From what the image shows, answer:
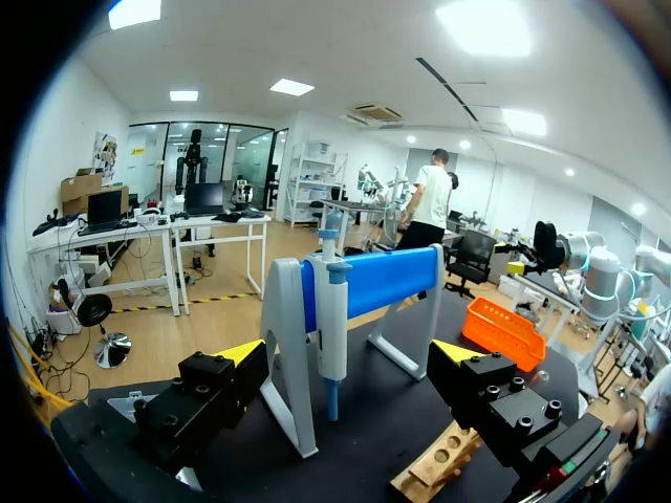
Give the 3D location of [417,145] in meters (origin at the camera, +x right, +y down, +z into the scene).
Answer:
(1.918, -3.172, 5.196)

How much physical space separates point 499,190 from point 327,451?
550.6 centimetres

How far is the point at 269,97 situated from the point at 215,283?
11.800 ft

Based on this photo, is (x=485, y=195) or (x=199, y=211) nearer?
(x=199, y=211)

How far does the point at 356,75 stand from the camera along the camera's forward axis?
2166 millimetres

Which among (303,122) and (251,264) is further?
(303,122)

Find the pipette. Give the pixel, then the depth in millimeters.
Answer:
(332,334), 193 millimeters

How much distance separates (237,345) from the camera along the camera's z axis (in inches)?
52.18

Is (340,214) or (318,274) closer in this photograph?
(318,274)

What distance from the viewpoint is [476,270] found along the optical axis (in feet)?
8.008

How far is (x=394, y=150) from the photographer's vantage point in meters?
5.791

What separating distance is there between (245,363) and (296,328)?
0.112 m

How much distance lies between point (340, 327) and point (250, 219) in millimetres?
1562

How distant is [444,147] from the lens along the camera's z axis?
4660 mm

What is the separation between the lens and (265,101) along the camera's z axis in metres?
3.378

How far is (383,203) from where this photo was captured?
2892 millimetres

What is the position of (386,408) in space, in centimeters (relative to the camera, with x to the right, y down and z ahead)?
(7.2, 26.3, 33.6)

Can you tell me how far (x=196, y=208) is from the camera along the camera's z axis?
1.533 meters
